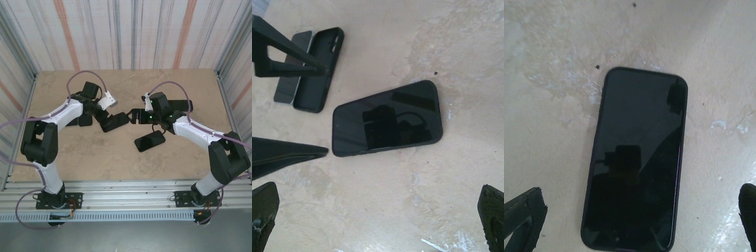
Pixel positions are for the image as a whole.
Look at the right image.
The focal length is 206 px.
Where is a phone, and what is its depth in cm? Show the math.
Location: (637, 157)
Edge pixels: (592, 156), (680, 165)
Apparent size = sqrt((680 - 592)^2 + (165 - 156)^2) = 88 px
True size ≈ 7.5 cm
Distance from the camera = focal length * true size / apparent size = 206 * 7.5 / 88 = 17.6 cm
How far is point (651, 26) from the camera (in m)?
0.197
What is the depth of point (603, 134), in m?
0.175
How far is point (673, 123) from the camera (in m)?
0.179
